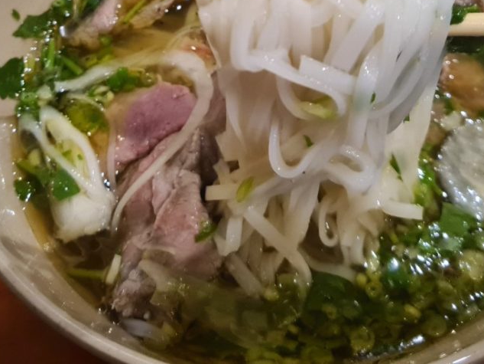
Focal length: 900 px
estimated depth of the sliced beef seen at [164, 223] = 0.255m
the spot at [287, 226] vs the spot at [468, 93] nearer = the spot at [287, 226]
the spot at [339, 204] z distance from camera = 0.255m
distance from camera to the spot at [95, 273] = 0.257m
